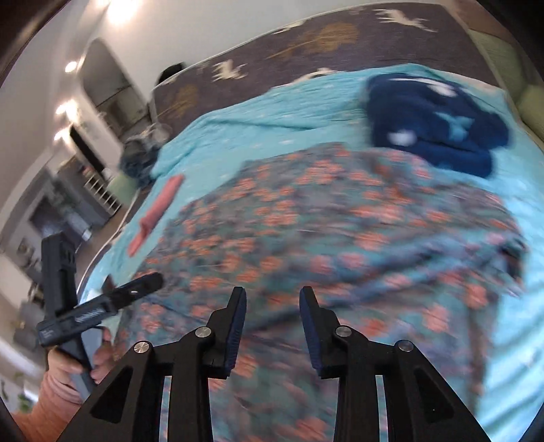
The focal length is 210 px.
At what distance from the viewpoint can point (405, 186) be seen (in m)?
0.165

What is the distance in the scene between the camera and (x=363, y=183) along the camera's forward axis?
20.4 centimetres

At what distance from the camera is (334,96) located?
1.624ft

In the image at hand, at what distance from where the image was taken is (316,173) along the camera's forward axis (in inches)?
9.94

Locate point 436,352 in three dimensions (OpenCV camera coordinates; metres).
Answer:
(0.100, 0.069, 0.085)

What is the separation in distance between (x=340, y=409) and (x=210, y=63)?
4.418 feet

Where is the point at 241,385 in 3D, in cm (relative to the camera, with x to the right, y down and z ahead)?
(-2.3, 10.6, 12.4)

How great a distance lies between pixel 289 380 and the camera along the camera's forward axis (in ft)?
0.378

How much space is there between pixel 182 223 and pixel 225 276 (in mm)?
170

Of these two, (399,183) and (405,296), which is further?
(399,183)

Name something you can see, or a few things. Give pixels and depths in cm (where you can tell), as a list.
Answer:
- dark blue starred garment (435, 122): 14.0 cm
- dark patterned blanket (323, 37)

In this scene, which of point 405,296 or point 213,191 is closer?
point 405,296

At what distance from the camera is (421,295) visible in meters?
0.113

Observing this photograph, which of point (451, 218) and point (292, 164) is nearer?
point (451, 218)

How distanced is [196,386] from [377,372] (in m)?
0.065

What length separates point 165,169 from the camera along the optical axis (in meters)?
0.889

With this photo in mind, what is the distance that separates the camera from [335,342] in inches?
2.86

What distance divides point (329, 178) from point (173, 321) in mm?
238
